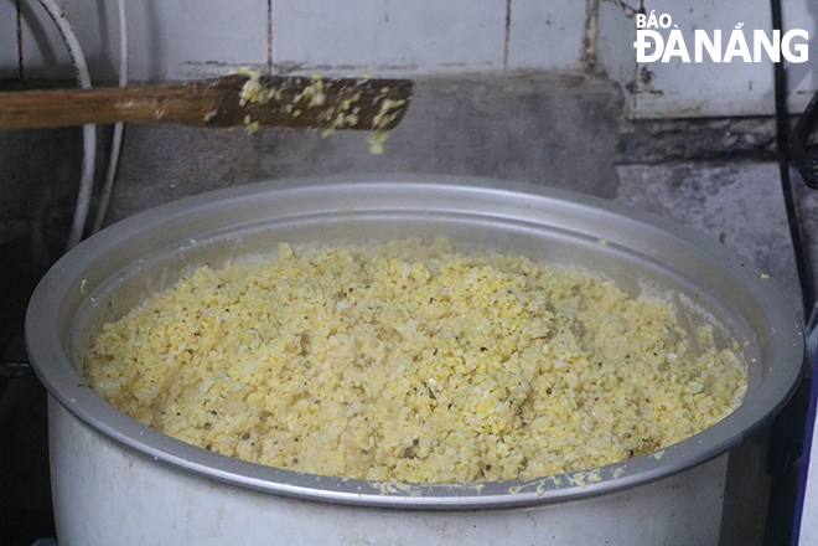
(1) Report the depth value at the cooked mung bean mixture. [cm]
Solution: The depth is 89.5 centimetres.
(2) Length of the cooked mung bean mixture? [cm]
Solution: I'd say 45.3 centimetres.
